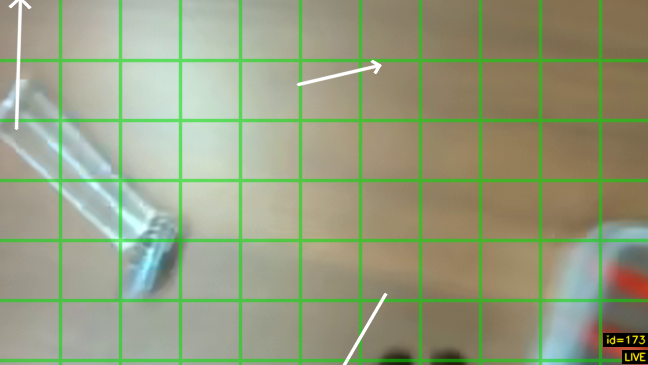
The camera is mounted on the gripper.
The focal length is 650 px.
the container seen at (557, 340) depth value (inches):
14
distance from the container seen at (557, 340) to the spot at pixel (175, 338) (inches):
8
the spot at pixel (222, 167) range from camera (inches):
15
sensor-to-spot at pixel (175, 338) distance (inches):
15
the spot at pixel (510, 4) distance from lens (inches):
14
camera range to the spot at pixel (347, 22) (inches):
15
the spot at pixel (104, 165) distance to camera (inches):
16
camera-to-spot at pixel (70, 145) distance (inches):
16
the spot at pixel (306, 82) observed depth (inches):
15
